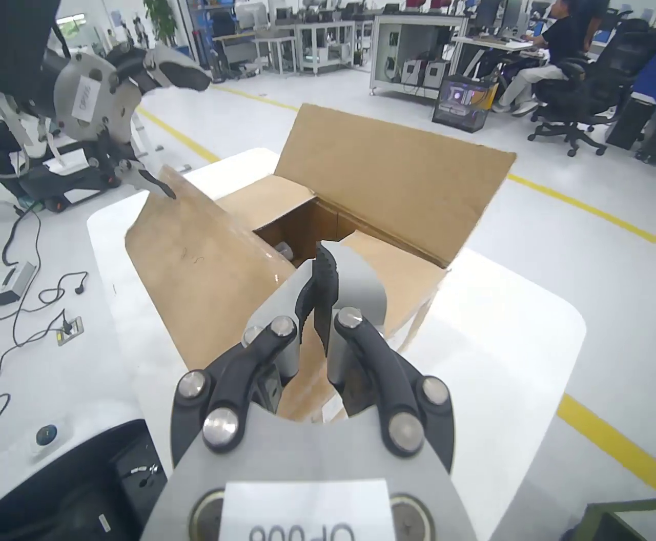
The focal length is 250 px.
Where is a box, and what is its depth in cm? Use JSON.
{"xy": [404, 196], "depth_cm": 27.4}
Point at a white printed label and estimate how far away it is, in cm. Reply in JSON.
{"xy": [331, 510], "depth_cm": 4.6}
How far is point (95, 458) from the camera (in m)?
0.544
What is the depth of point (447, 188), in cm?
24.7
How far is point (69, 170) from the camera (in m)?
1.707
